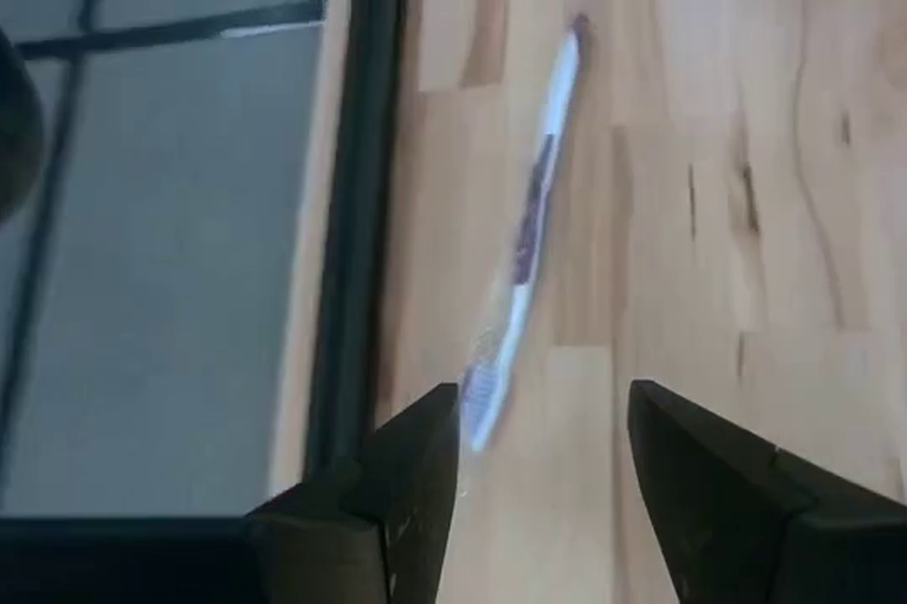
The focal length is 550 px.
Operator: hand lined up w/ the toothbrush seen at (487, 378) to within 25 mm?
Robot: no
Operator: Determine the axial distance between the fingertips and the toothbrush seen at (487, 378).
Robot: ~8.8 cm
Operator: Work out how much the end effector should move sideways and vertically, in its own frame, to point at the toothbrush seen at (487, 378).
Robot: 1.5 cm to the left; 4.0 cm down
